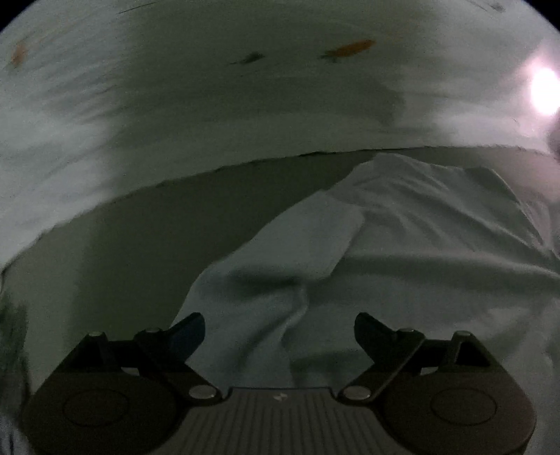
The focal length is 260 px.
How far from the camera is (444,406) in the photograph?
4.7 centimetres

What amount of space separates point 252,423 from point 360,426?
0.02 metres

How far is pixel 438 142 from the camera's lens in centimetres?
39.9

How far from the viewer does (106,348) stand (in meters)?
0.07

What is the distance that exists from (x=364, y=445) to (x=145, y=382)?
5.8 centimetres

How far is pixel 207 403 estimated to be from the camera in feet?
0.18

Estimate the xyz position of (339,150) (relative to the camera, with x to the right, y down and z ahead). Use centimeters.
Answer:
(8.9, -16.2, 38.7)

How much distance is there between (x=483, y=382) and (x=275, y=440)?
0.06 m

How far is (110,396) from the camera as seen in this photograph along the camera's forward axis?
0.05 metres

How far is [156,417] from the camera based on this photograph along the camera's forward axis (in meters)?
0.05

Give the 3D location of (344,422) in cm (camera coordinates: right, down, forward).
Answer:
(1.4, 3.8, 4.9)

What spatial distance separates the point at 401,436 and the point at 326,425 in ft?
0.06

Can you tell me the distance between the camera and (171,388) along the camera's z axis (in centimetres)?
6.1

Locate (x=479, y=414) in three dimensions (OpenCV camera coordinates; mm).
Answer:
(47, 39, 41)

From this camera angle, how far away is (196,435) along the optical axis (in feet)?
0.14

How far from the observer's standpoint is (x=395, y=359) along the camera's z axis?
75 millimetres

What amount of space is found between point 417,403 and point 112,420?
0.241 ft
